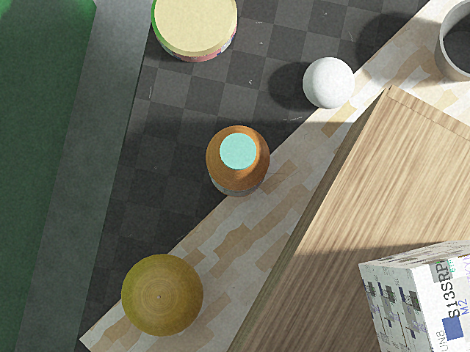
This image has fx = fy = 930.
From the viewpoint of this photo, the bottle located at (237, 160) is 30 inches away.
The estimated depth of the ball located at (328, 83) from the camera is 35 inches.
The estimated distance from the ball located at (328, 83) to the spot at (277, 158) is 4 inches.
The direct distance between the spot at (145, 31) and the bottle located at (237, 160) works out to 38 inches.
